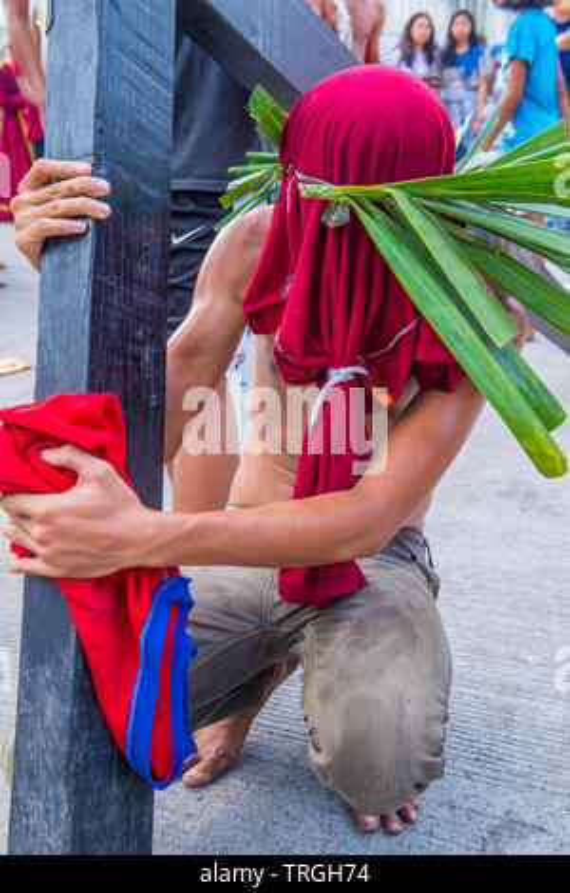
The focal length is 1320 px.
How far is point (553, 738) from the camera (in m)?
2.178
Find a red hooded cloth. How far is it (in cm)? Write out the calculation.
Location: (346, 274)
Opposite edges: (320, 605), (369, 65)
Apparent size = √((369 - 320)² + (605 - 65)²) = 542 px
True size ≈ 75.3 cm
Distance = focal length × true size / apparent size = 1320 × 75.3 / 542 = 183.4 cm
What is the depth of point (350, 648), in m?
1.889
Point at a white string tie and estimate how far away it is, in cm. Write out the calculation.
Location: (331, 386)
Opposite edges: (310, 432), (352, 367)
Apparent size = √((352 - 310)² + (432 - 367)²) = 77 px
True size ≈ 10.7 cm
Distance = focal length × true size / apparent size = 1320 × 10.7 / 77 = 183.4 cm
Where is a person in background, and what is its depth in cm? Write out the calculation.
Location: (198, 217)
Opposite edges: (202, 50), (202, 510)
Apparent size = 510 - 50 = 460 px
True size ≈ 91.2 cm
Distance = focal length × true size / apparent size = 1320 × 91.2 / 460 = 261.7 cm
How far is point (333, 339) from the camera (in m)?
1.855
